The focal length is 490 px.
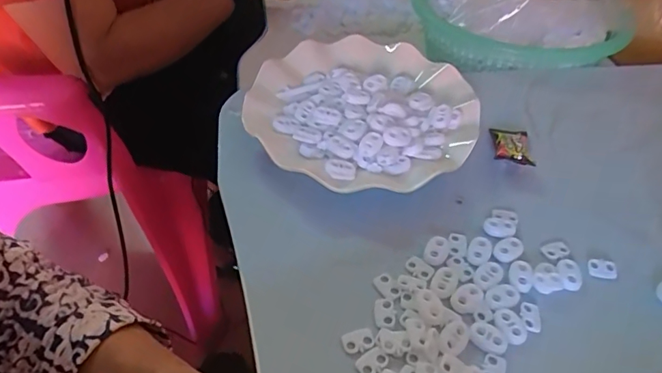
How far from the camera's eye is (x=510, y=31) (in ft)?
1.694

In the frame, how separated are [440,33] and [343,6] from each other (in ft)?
0.878

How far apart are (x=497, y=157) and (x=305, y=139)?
149mm

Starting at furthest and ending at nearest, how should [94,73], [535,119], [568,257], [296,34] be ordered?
[296,34] > [94,73] > [535,119] > [568,257]

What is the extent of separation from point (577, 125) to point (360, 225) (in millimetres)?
237

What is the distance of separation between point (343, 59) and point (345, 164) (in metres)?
0.132

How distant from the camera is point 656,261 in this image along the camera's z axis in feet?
1.079

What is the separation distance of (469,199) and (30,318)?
291 millimetres

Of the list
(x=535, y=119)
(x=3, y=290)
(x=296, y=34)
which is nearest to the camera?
(x=3, y=290)

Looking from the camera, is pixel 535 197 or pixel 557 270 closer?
pixel 557 270

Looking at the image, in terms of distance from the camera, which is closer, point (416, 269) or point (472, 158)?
point (416, 269)

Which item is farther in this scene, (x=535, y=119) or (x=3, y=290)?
(x=535, y=119)

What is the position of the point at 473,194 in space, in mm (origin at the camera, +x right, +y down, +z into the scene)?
(106, 6, 363)

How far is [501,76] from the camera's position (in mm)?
509

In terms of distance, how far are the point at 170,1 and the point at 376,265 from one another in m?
0.485

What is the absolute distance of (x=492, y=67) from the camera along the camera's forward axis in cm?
50.6

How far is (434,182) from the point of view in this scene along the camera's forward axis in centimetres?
34.6

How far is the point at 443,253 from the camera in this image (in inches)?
12.82

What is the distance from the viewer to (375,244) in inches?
13.06

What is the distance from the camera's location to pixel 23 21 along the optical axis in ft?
1.947

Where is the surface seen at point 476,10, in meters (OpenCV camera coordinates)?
(0.152, -0.184, 0.508)

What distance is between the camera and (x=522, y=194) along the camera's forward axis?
365 millimetres

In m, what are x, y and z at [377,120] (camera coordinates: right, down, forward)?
(0.036, -0.051, 0.378)
